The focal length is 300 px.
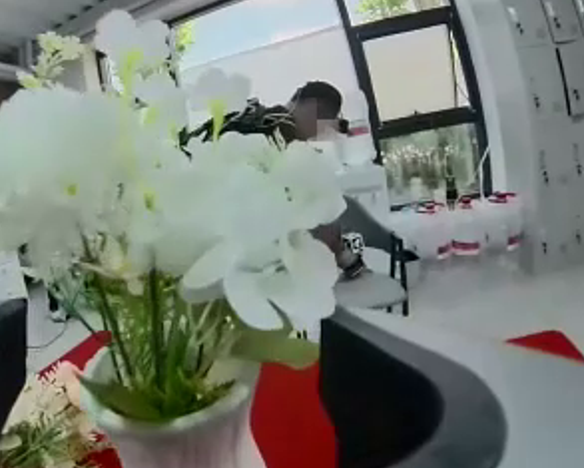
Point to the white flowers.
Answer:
(134, 188)

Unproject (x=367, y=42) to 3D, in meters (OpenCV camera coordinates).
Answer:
(0.756, -1.558, 2.380)

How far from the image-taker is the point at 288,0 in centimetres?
232.9

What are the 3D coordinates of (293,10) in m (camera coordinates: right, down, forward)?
(0.165, -1.970, 2.356)

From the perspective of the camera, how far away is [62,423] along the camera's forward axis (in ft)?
0.79

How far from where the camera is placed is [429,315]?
194.3 centimetres

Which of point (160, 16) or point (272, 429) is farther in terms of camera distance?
point (160, 16)

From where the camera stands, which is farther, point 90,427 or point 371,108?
point 371,108

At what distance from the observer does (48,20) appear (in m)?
1.88

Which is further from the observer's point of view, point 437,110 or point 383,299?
point 437,110

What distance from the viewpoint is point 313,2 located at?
2.32 metres

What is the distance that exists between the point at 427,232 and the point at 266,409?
7.000 feet

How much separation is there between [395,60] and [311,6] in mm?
870

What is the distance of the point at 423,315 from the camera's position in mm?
1953

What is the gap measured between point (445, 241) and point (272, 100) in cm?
181.7

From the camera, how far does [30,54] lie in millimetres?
2136

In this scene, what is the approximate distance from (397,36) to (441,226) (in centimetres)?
155.3

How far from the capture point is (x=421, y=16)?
7.374 feet
